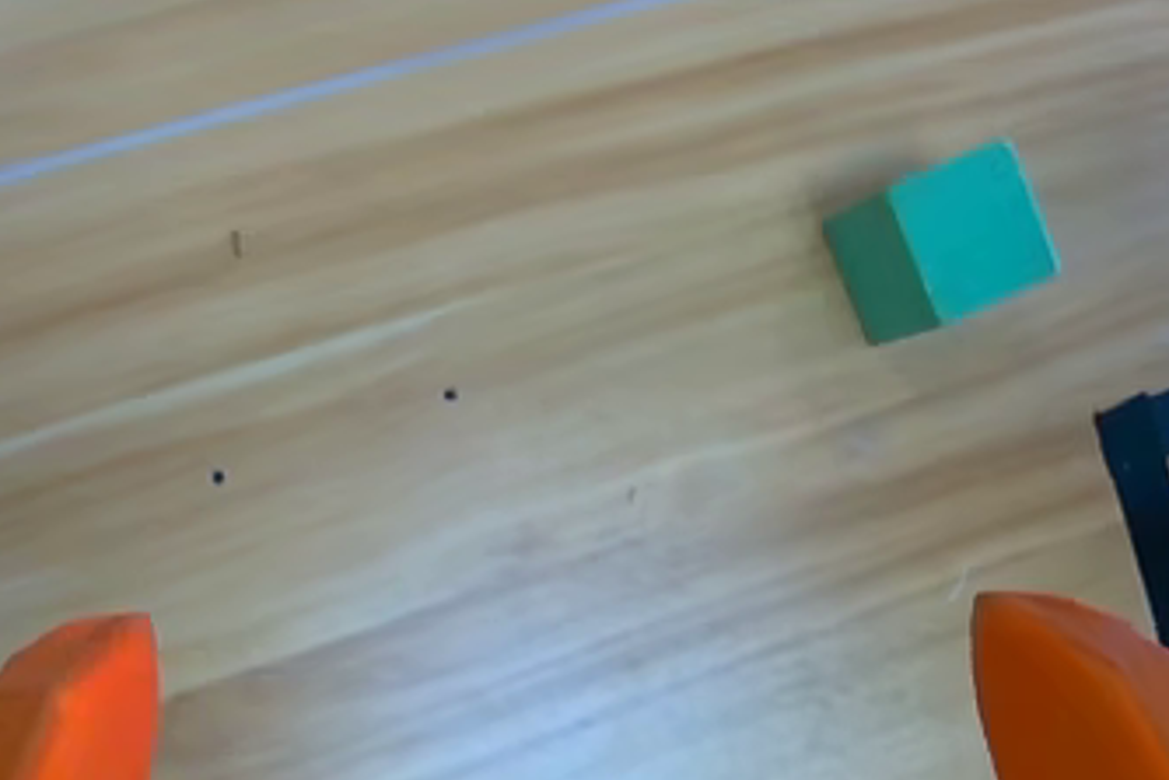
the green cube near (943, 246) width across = 2.2 inches
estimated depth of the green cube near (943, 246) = 14.3 inches
